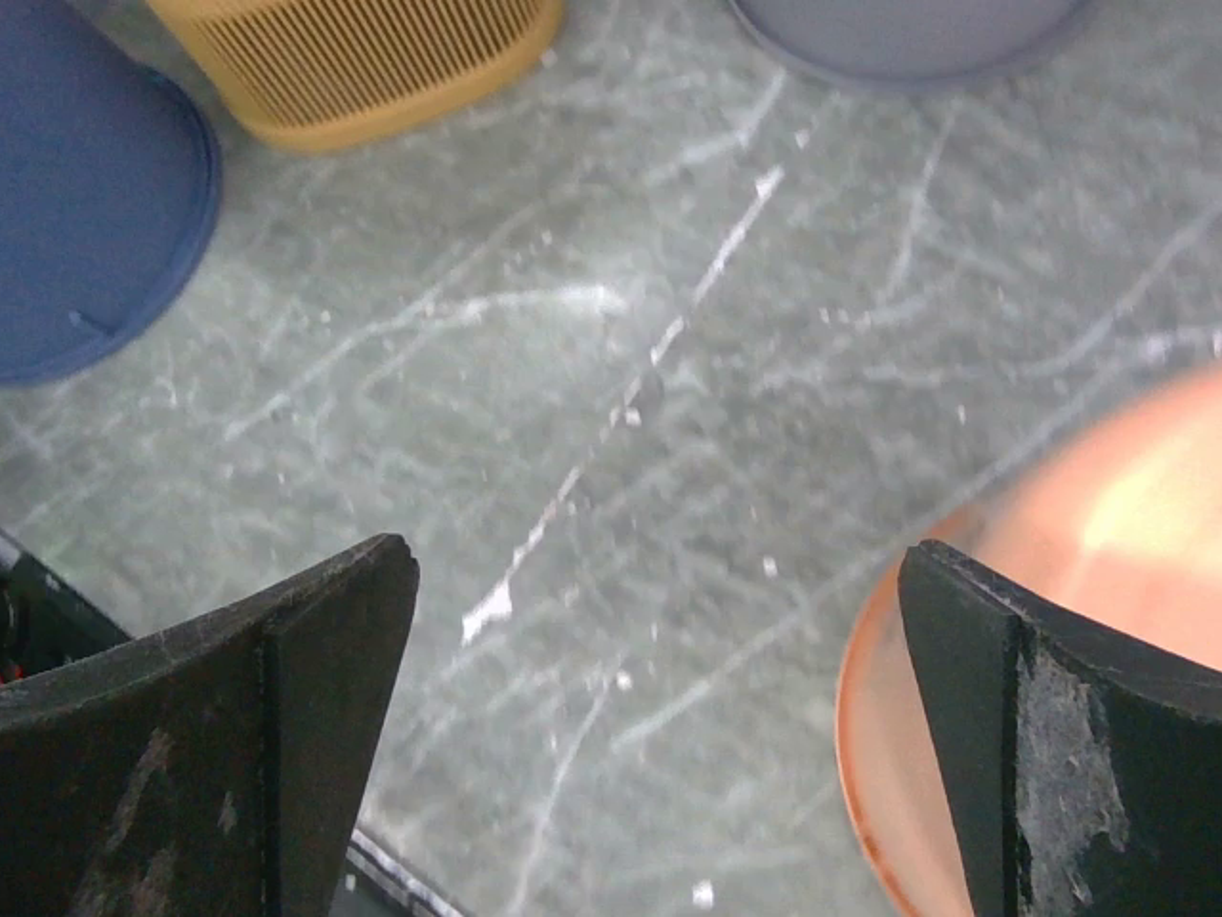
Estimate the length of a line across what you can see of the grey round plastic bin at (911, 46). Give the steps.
Real size ≈ 17.3 cm
Opposite edges: (764, 45), (1051, 45)
Size in pixels = 1051 − 764 = 287 px
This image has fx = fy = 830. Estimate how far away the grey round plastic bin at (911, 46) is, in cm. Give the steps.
Distance from the camera = focal length × real size / size in pixels = 830 × 17.3 / 287 = 50.0 cm
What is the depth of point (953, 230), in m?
0.47
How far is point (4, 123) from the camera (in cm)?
41.2
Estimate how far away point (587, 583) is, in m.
0.44
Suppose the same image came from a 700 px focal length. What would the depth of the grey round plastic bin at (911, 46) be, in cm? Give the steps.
Distance from the camera = focal length × real size / size in pixels = 700 × 17.3 / 287 = 42.2 cm
